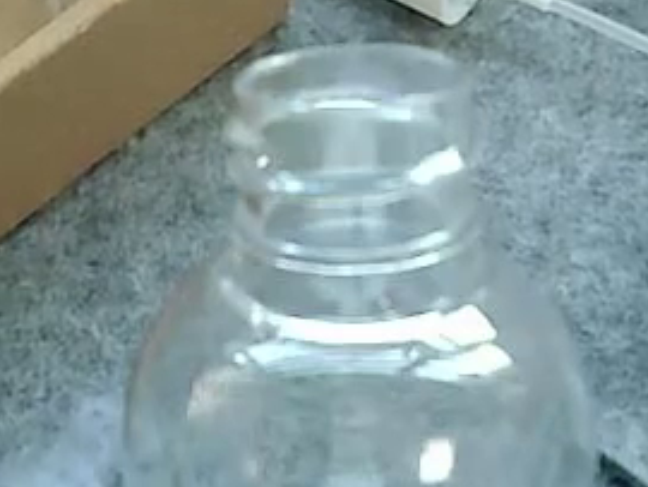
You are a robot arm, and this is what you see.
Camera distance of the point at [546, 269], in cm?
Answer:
Somewhere near 21.0 cm.
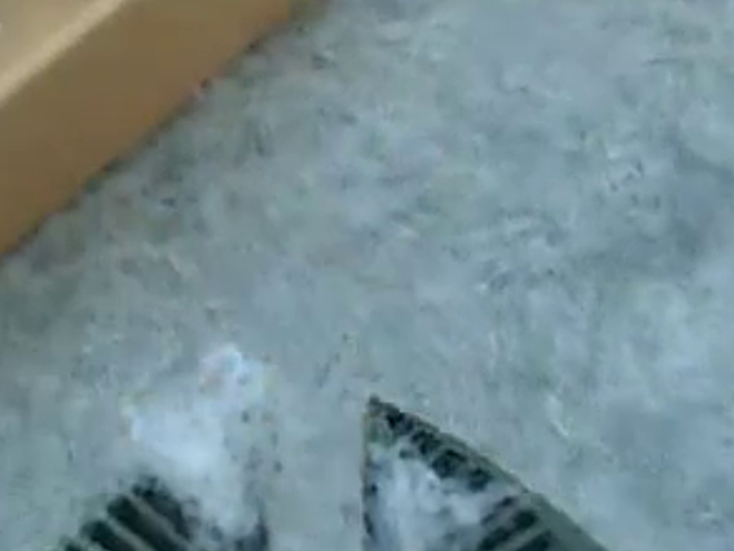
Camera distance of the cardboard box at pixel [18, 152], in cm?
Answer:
Somewhere near 21.9 cm.
